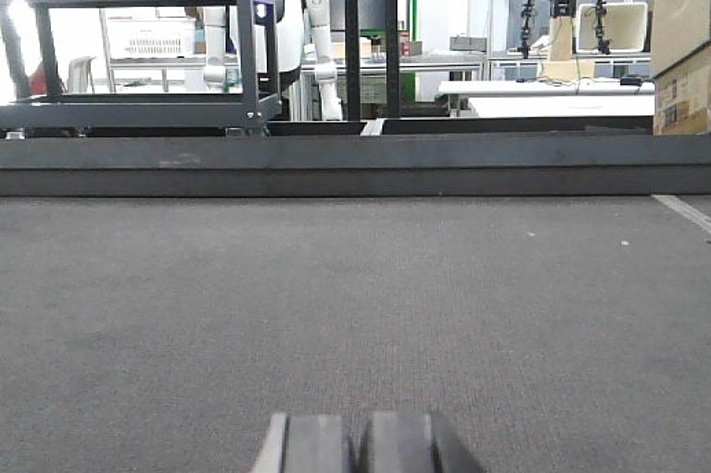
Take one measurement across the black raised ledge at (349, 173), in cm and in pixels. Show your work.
Real size ≈ 8.0 cm
Endpoints: (349, 137), (349, 197)
Apparent size = 197 − 137 = 60 px
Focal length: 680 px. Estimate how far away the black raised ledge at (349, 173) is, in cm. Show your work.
Distance from the camera = focal length × real size / apparent size = 680 × 8.0 / 60 = 90.7 cm
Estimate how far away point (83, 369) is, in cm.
47.4
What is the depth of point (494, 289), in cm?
59.4
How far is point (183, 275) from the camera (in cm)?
64.9
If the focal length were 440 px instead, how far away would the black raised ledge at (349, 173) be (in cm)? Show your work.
Distance from the camera = focal length × real size / apparent size = 440 × 8.0 / 60 = 58.7 cm
